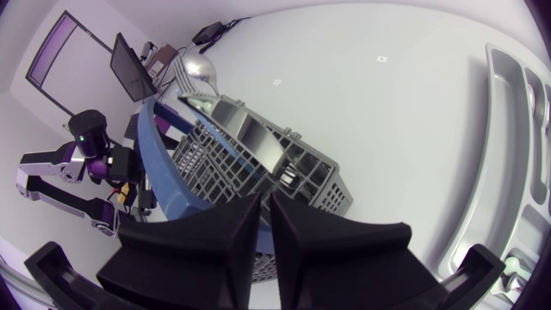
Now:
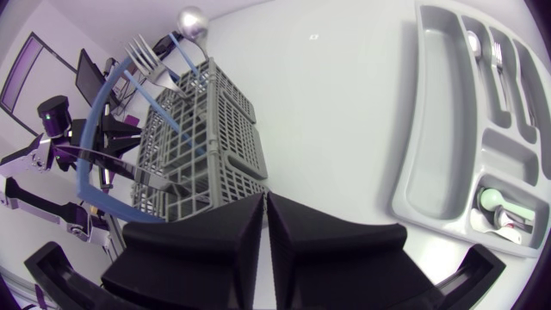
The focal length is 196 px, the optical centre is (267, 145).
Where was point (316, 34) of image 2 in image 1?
[384, 55]
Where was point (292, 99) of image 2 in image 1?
[358, 132]
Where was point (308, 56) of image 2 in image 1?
[376, 82]
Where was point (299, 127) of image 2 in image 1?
[364, 166]
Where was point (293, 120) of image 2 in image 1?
[358, 158]
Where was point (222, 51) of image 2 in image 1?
[276, 54]
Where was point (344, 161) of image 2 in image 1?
[404, 213]
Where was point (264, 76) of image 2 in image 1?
[327, 96]
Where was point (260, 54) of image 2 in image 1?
[321, 67]
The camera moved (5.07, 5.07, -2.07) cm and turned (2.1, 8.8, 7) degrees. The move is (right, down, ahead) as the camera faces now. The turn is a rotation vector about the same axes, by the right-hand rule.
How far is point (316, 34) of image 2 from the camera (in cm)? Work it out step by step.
Same point in image 1: (384, 55)
Lens distortion: too large to triangulate
Depth ≈ 35.7 cm
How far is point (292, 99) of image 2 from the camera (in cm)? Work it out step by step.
Same point in image 1: (358, 132)
Lens distortion: too large to triangulate
Depth ≈ 30.8 cm
